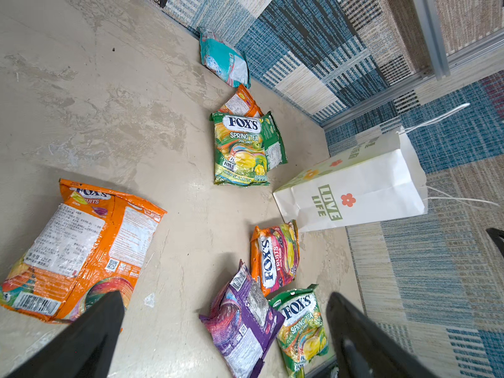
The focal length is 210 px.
- Would a student be correct in claiming the camera is closer to the orange packet at pixel (83, 260) than to the purple snack packet at pixel (242, 323)?
= yes
- If the photo were cut vertically halfway between the orange packet at pixel (83, 260) and the purple snack packet at pixel (242, 323), would the purple snack packet at pixel (242, 323) be on the right or left piece?
= right
- If y coordinates were measured upward from the bottom edge of the photo, which of the purple snack packet at pixel (242, 323) or the orange packet at pixel (83, 260) would have the larger y?
= the orange packet
- Using only one horizontal arrow key, which one, right or left, walks a crosshair from the orange packet at pixel (83, 260) onto the purple snack packet at pixel (242, 323)?
= right
- If pixel rows were numbered from the bottom of the photo upward, which of the purple snack packet at pixel (242, 323) or the orange packet at pixel (83, 260) would sit on a lower-numbered row?
= the purple snack packet
